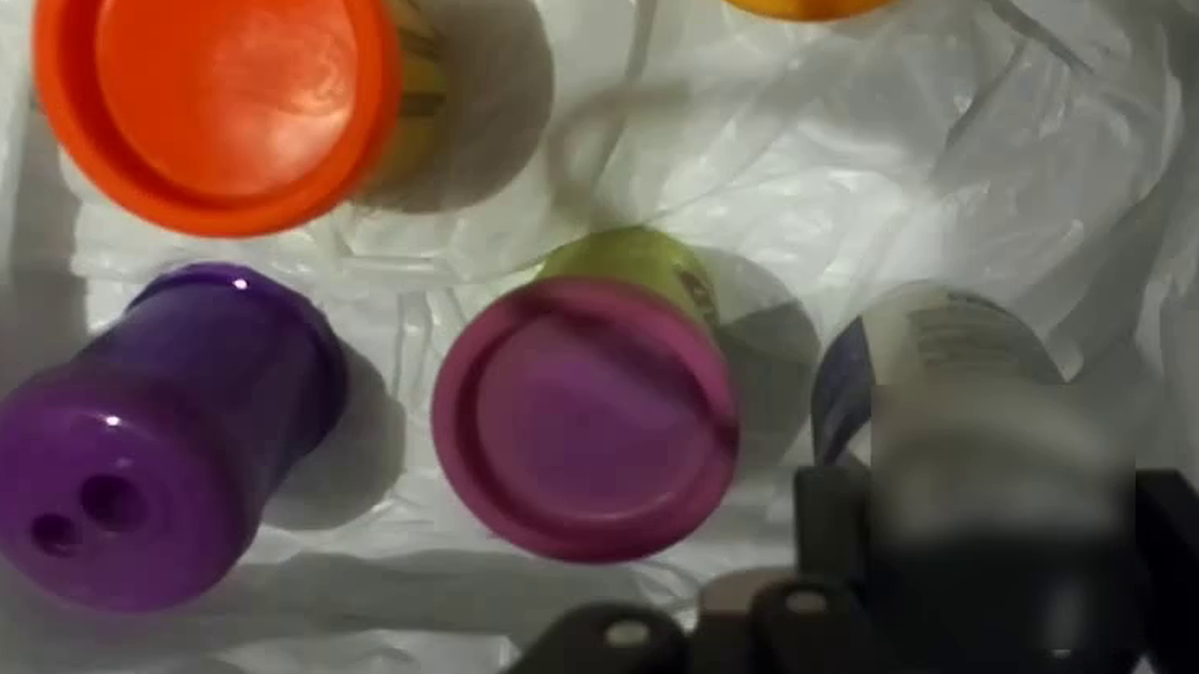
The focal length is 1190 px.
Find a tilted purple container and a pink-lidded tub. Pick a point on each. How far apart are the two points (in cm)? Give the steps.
Tilted purple container: pixel (163, 440), depth ≈ 19.5 cm
Pink-lidded tub: pixel (585, 414), depth ≈ 19.9 cm
Difference in the image plane ≈ 6.9 cm
Depth difference = 19.9 − 19.5 = 0.4 cm
Straight-line distance = √(difference in the image plane² + depth difference²) = √(6.9² + 0.4²) = 6.9 cm
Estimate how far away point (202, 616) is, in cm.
21.9
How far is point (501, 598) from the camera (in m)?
0.266
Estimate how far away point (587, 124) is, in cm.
22.3
